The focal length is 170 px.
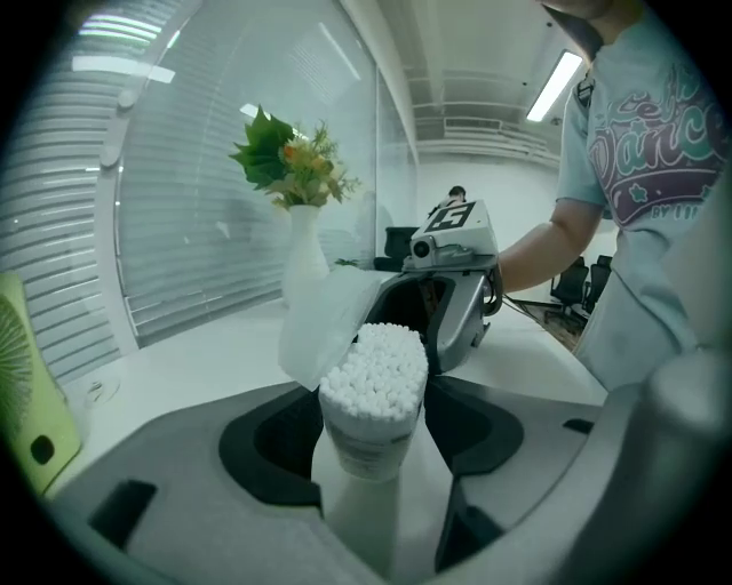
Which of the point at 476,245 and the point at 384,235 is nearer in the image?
the point at 476,245

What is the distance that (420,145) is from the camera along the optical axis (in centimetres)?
237.6

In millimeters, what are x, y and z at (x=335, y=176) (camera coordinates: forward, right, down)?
(268, -64, -208)

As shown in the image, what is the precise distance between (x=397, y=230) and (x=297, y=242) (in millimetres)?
589

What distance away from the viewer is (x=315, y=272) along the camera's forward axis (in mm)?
311

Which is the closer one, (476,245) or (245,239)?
(476,245)

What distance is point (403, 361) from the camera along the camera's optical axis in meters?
0.07

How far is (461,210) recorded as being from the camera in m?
0.17

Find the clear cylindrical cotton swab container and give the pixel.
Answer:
(368, 395)

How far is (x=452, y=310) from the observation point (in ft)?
0.36

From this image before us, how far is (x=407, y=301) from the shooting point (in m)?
0.18

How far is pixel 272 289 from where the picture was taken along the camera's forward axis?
423 mm

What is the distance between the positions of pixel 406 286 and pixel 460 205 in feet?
0.41

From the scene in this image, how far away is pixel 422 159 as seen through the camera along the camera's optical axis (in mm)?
2686

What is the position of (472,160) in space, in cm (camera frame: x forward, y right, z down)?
(242.2, 185.7, -245.5)

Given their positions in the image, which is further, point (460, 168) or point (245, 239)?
point (460, 168)

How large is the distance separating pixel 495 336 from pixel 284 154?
421 millimetres

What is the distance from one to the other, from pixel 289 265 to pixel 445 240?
0.26 metres
